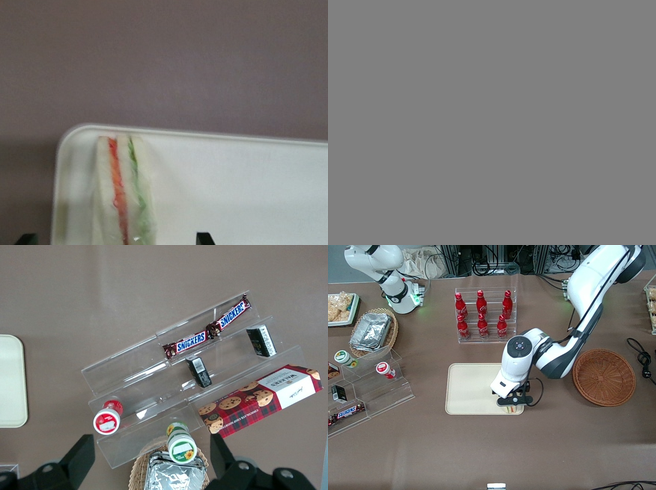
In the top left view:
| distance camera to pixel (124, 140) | 12.4 in. |
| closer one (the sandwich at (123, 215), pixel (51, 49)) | The sandwich at (123, 215). |
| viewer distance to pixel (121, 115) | 12.7 in. |
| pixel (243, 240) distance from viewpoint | 13.1 in. |
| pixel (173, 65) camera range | 13.0 in. |
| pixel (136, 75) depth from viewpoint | 12.8 in. |
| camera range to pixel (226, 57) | 13.2 in. |
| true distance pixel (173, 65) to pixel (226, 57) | 2.5 in. |
